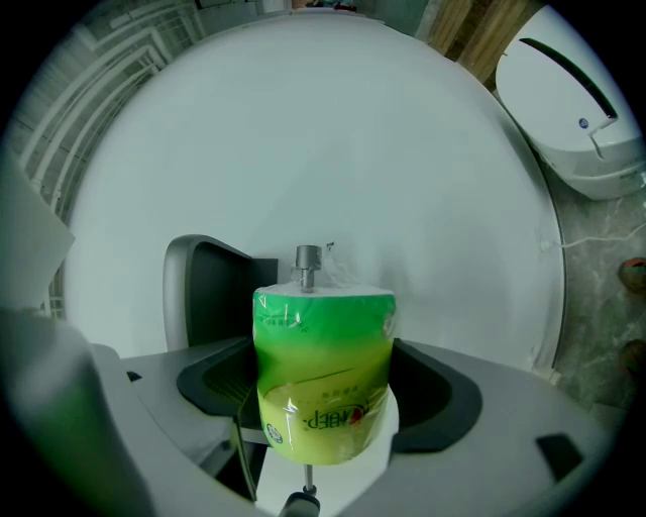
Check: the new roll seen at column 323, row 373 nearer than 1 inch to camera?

No.

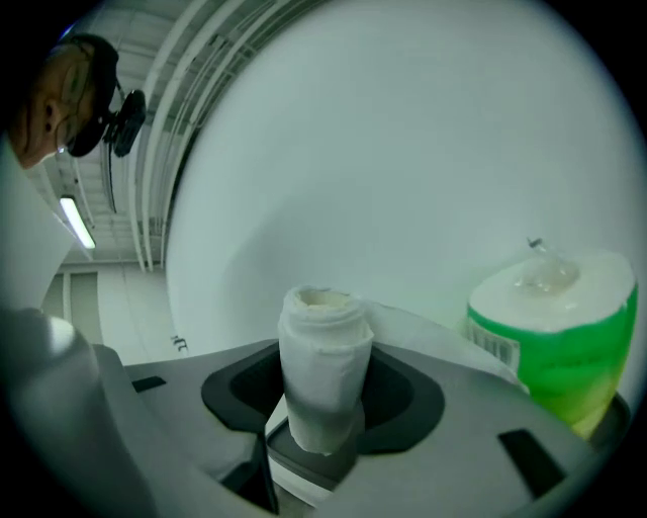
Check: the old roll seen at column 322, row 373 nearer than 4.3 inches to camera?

Yes.

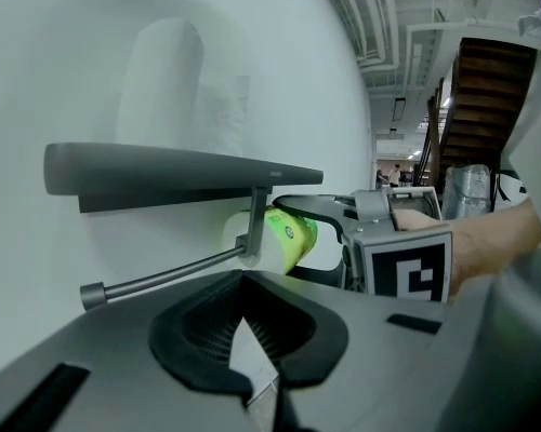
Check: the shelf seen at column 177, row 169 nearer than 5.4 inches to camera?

Yes.

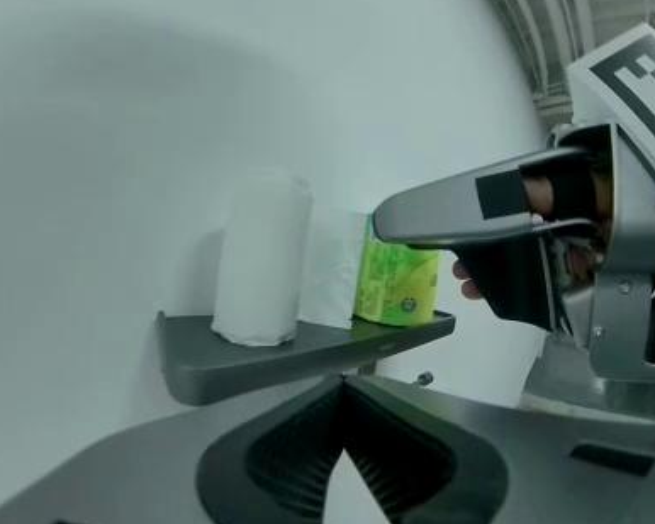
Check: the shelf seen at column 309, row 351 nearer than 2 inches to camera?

No.

